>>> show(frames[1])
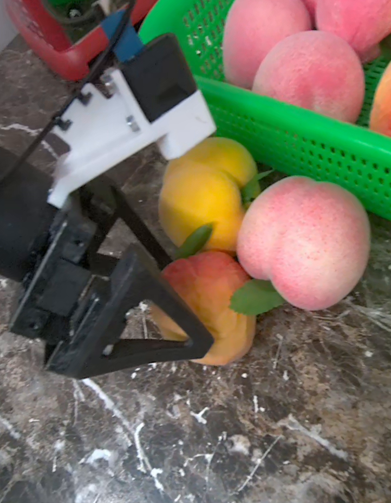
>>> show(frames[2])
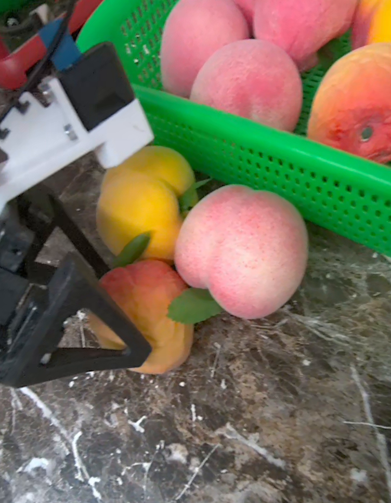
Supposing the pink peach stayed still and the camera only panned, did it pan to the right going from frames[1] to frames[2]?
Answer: yes
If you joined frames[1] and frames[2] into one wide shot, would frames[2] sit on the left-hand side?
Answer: no
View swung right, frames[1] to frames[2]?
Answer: yes
